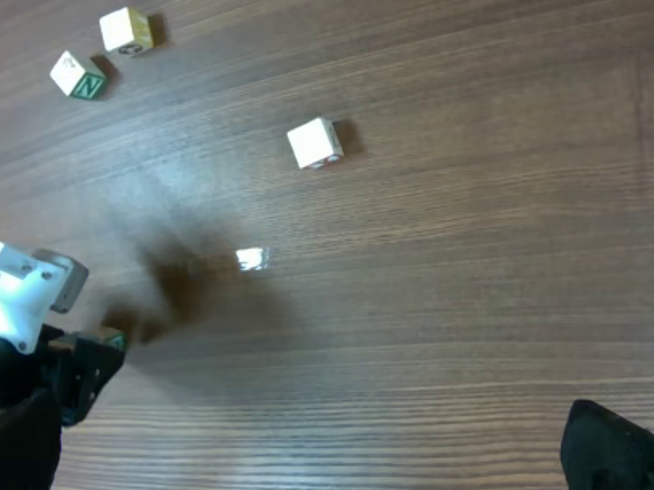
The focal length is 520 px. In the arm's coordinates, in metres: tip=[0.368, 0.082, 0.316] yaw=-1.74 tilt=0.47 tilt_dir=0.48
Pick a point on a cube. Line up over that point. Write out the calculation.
Cube: pixel (314, 137)
Where the gripper would land: (435, 256)
Error right in the image: about -0.092 m
Error up in the image: about 0.092 m
Image right, in the arm's axes = (cos(yaw), sin(yaw)) = (cos(-1.74), sin(-1.74)) = (-0.168, -0.986)
Image up, in the arm's axes = (-sin(yaw), cos(yaw)) = (0.986, -0.168)
Move = error right * image right + error up * image up = -0.092 * (-0.168, -0.986) + 0.092 * (0.986, -0.168) = (0.106, 0.075) m
New position = tip + move = (0.368, 0.082) + (0.106, 0.075) = (0.474, 0.157) m
Length of the move = sqrt(0.106^2 + 0.075^2) = 0.130 m
Lined up before moving (within 0.02 m)? 0.130 >= 0.02, so no
